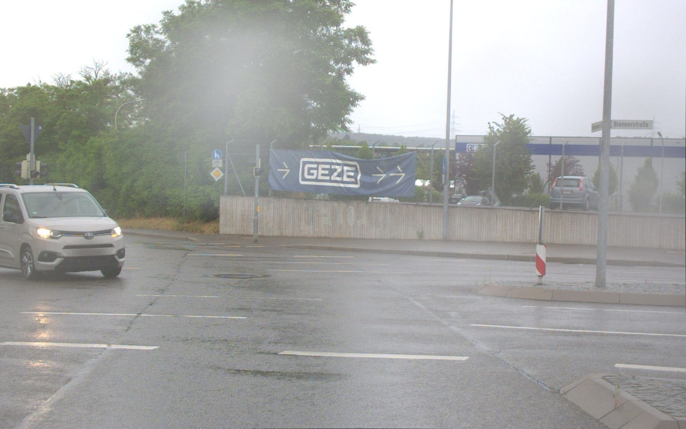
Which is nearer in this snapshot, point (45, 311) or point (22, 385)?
point (22, 385)

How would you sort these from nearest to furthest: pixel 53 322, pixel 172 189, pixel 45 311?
pixel 53 322 → pixel 45 311 → pixel 172 189

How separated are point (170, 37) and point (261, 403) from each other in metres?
52.1

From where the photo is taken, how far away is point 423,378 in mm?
10219

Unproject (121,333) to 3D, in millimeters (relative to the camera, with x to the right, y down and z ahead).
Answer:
(-2461, 1368, 13731)

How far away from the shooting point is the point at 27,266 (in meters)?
22.9

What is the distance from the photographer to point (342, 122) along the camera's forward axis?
4878 centimetres

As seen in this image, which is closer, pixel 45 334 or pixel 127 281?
pixel 45 334

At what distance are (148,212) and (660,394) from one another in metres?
62.3

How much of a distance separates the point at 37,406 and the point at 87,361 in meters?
2.43

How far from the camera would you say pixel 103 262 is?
22.8 m

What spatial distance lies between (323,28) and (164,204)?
65.7ft

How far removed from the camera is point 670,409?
26.4 feet

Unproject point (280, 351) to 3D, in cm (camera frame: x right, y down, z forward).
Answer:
(-60, 140, 1222)

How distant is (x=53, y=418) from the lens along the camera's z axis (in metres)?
8.34

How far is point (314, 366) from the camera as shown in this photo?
11.1 metres

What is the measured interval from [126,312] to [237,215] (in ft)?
100

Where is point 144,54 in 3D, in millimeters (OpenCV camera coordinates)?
(-10783, -8485, 67192)

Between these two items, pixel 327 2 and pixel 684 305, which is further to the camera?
pixel 327 2

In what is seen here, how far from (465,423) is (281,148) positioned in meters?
37.4

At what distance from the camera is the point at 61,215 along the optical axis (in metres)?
23.1

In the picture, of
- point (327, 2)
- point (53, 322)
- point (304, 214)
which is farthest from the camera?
point (327, 2)

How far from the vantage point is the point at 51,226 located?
74.2 ft
